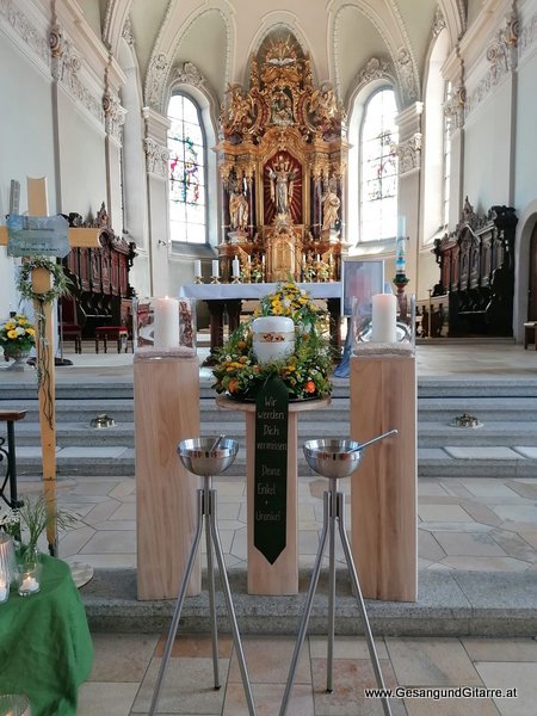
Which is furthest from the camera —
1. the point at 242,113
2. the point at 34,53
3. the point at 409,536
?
the point at 242,113

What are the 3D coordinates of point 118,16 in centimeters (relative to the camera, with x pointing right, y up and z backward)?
(-358, 818, -1290)

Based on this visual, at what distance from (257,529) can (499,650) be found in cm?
106

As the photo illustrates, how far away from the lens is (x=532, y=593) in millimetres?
2334

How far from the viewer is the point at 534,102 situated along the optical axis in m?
10.1

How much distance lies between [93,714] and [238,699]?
1.60 ft

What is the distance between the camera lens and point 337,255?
1611 cm

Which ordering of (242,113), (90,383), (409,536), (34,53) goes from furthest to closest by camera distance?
(242,113)
(34,53)
(90,383)
(409,536)

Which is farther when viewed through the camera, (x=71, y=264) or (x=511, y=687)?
(x=71, y=264)

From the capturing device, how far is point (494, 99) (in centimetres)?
1159

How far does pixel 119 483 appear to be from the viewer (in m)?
4.07

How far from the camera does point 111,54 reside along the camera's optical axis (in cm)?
1301

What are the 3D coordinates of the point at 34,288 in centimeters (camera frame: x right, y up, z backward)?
(-108, 32, -248)

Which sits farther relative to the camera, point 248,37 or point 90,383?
point 248,37

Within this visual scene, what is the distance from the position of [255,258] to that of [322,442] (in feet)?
48.4

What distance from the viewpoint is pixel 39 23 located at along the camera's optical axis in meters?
10.0

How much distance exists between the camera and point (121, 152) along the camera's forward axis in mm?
15078

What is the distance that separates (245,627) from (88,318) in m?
9.84

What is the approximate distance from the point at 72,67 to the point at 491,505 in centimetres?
1191

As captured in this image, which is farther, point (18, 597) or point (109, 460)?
point (109, 460)

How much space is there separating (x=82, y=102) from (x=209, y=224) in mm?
6306

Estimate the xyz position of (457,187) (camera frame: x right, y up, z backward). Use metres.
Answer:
(4.78, 4.30, -13.62)

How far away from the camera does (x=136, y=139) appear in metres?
15.3
